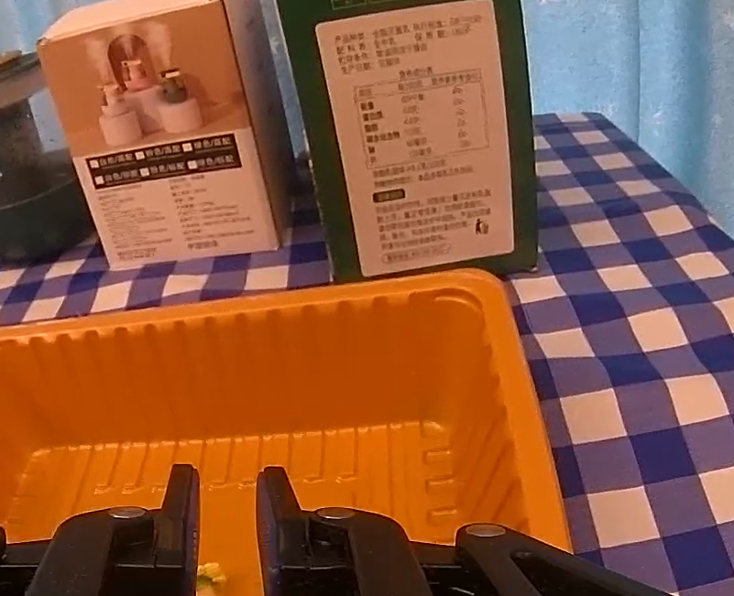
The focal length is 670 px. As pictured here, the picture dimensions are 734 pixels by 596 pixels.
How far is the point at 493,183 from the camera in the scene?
385 mm

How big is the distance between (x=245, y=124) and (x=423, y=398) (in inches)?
8.82

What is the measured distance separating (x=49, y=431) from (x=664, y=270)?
37.3 centimetres

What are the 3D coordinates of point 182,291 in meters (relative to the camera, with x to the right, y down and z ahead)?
(-0.122, -0.005, 0.445)

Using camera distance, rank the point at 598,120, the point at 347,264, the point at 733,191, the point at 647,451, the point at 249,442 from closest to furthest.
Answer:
1. the point at 647,451
2. the point at 249,442
3. the point at 347,264
4. the point at 598,120
5. the point at 733,191

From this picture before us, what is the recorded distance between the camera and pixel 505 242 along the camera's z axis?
406 mm

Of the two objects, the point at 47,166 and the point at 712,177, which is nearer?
the point at 47,166

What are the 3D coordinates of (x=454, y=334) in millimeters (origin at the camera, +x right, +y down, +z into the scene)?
(39, 16, 299)

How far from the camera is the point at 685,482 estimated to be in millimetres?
277

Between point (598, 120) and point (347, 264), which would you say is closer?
point (347, 264)

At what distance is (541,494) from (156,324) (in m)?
0.19

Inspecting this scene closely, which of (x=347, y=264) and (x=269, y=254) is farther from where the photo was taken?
(x=269, y=254)

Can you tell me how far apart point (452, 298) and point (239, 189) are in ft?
0.71

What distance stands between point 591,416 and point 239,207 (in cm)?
27.5

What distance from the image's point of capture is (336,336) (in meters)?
0.30

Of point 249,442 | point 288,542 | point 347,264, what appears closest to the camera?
point 288,542

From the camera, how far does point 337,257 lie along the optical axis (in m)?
0.40

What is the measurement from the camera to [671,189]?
1.587ft

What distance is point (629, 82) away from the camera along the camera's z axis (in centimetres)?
62.7

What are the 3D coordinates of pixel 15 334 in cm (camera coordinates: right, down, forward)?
(-17.4, 1.8, 30.9)

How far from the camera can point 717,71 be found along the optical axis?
0.62m

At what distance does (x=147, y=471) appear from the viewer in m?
0.31

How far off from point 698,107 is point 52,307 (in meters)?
0.66
